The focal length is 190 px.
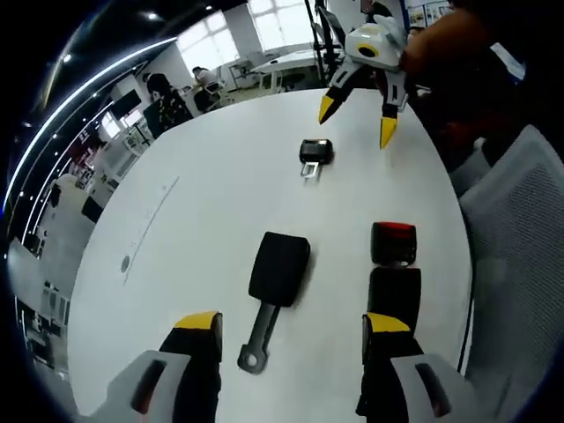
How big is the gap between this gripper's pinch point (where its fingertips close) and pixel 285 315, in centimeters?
7.9

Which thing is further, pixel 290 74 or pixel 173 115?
pixel 173 115

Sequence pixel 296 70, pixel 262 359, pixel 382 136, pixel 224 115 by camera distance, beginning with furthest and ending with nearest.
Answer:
pixel 296 70
pixel 224 115
pixel 382 136
pixel 262 359

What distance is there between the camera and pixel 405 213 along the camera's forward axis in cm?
21.1

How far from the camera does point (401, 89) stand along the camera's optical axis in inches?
7.08

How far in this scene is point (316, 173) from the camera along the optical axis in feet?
0.93

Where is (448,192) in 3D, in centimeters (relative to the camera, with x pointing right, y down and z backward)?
(24.4, -4.9, -20.8)

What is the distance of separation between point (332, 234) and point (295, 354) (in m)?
0.14

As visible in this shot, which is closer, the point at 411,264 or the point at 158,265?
the point at 411,264

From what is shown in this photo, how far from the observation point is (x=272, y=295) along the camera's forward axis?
17.5cm

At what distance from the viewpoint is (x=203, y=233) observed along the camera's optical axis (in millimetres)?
273

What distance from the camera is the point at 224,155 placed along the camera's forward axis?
1.260ft

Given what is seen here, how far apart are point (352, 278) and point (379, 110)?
415mm

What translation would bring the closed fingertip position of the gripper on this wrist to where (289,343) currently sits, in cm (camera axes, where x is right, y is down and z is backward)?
(-0.4, 6.5, -5.1)

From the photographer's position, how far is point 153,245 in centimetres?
29.2

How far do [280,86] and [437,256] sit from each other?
232.9cm

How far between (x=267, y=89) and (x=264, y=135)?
7.019ft

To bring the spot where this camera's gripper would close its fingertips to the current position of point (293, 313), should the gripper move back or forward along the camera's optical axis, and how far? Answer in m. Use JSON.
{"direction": "forward", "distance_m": 0.067}

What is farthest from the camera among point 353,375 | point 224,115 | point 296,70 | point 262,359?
point 296,70

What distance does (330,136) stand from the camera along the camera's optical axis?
1.091ft

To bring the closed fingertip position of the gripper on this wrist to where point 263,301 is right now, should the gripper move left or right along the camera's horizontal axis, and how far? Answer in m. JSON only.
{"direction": "left", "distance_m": 0.030}

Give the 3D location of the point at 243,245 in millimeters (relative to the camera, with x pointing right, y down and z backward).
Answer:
(-62, 28, -243)

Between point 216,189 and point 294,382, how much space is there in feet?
1.06

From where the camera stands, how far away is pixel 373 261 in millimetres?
186

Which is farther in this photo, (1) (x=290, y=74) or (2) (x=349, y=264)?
(1) (x=290, y=74)

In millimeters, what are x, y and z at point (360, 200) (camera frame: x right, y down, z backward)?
(95, -32, -238)

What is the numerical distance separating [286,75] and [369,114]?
2.03m
